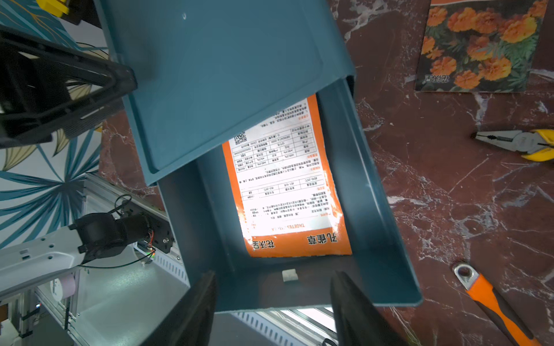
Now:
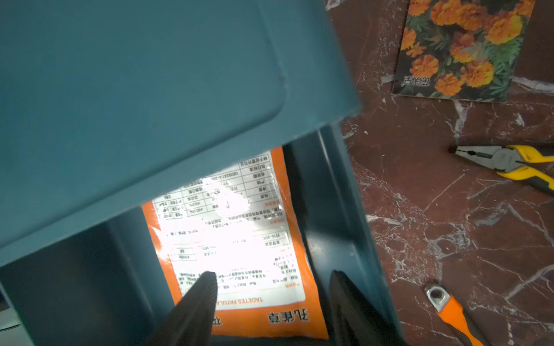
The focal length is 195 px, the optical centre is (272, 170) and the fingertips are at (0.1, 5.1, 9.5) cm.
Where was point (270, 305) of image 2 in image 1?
[309, 229]
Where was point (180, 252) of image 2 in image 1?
[248, 194]
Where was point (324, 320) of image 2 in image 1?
[349, 241]
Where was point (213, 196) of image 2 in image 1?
[273, 153]
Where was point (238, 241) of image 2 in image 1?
[288, 184]
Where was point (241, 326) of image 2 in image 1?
[288, 247]
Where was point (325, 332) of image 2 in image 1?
[350, 250]
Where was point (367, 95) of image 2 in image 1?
[392, 93]
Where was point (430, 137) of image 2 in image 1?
[453, 126]
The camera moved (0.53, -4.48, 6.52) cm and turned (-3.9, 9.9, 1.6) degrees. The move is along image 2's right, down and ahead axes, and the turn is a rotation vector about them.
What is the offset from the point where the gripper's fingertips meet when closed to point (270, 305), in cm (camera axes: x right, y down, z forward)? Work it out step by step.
Match in image 1: (309, 229)
Lens distortion: small
Corrected for the turn = (309, 229) rotated by (3.9, -9.9, -1.6) degrees = (276, 213)
Shift in y = 213 − 305 = -92 px
Pixels from centre = 213 − 170 = 43 px
Depth = (focal length × move down − pixels from centre × move ahead) ÷ shift = (195 × (-4.48) − 43 × 6.52) ÷ (-92) = (-873.6 − 280.36) ÷ (-92) = -1153.96 ÷ (-92) = 12.5 cm
Right of the camera ≈ -0.1 cm
Down from the camera ≈ 8.1 cm
From the fingertips = (right, down, depth) − fingertips = (-0.1, 8.1, 12.5) − (0.1, 5.1, 9.5) = (-0.2, 3.0, 3.0) cm
Would closing now pinch that exact spot? no
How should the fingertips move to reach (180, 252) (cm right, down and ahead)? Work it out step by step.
Match in image 1: (248, 194)
Lens distortion: small
Corrected for the turn = (248, 194) rotated by (3.9, -9.9, -1.6) degrees = (213, 182)
Shift in y = 182 − 252 = -70 px
Pixels from centre = 182 − 170 = 12 px
Depth = (focal length × move down − pixels from centre × move ahead) ÷ shift = (195 × (-4.48) − 12 × 6.52) ÷ (-70) = (-873.6 − 78.24) ÷ (-70) = -951.84 ÷ (-70) = 13.6 cm
Right of the camera ≈ -6.4 cm
Down from the camera ≈ 5.4 cm
From the fingertips = (right, down, depth) − fingertips = (-6.4, 5.4, 13.6) − (0.1, 5.1, 9.5) = (-6.5, 0.3, 4.1) cm
Would closing now pinch that exact spot? no
